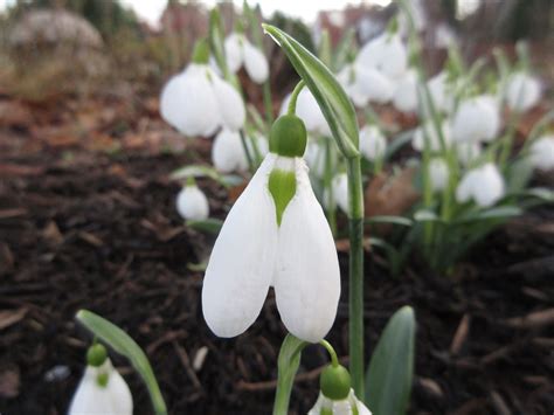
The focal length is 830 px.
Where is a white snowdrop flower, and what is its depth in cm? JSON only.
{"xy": [275, 249], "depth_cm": 13.5}
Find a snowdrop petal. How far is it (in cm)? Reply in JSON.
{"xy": [242, 258], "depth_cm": 13.3}
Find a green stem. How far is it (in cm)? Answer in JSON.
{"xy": [357, 272], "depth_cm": 15.8}
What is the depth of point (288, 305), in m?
0.133
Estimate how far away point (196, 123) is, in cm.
22.6
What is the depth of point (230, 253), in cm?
13.3
